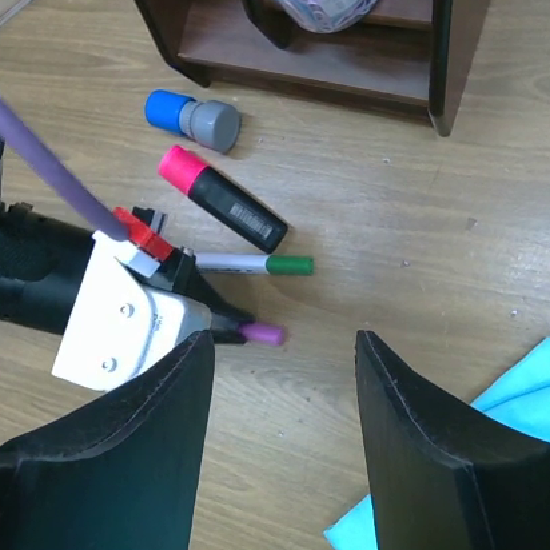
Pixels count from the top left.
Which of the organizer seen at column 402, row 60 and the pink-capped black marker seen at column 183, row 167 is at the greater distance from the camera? The pink-capped black marker.
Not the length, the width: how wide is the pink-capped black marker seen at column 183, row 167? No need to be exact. Roughly 27 millimetres.
